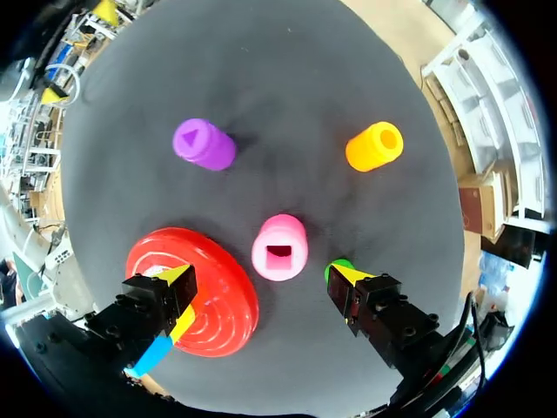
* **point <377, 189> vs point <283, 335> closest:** point <377, 189>
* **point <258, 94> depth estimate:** 0.154m
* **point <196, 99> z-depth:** 0.163m
